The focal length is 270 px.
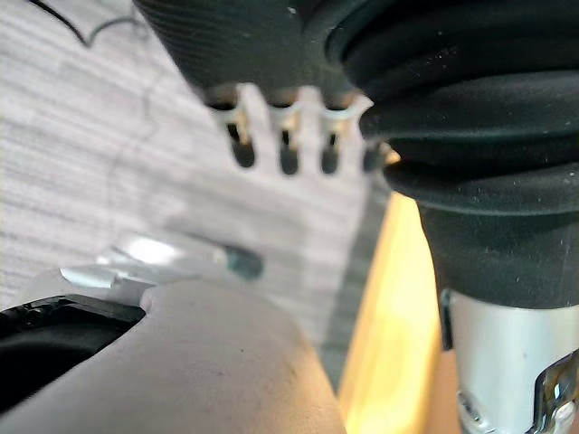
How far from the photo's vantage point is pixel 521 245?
0.060 metres

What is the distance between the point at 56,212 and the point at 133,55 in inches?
12.30

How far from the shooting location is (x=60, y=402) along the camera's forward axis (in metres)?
0.073

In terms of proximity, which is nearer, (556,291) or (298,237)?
(556,291)

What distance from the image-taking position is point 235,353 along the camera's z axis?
118mm

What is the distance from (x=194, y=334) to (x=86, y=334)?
2.77 inches

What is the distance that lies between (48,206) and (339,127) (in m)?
0.550

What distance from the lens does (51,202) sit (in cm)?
46.3

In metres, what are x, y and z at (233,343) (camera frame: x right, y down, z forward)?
(-0.029, 0.053, 0.124)

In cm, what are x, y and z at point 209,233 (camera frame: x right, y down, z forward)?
(-18.0, 1.8, 56.0)

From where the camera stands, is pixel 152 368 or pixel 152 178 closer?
pixel 152 368

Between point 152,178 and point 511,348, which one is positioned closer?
point 511,348

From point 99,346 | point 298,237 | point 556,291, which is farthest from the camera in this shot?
point 298,237

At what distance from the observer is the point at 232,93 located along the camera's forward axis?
11.3 cm

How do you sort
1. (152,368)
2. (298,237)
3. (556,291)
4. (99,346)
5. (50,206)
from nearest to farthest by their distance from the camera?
(556,291) → (152,368) → (99,346) → (50,206) → (298,237)

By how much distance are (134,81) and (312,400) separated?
1.982 ft

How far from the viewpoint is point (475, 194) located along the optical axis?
5.5 centimetres

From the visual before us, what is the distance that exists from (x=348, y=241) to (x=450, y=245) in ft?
2.108

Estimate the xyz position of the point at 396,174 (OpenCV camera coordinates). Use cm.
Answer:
(2.7, -1.4, 7.5)

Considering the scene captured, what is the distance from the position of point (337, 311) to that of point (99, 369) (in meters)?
0.652

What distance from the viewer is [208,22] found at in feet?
0.234

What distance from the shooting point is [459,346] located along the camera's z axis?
0.268 feet

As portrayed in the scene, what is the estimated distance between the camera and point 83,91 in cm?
47.9
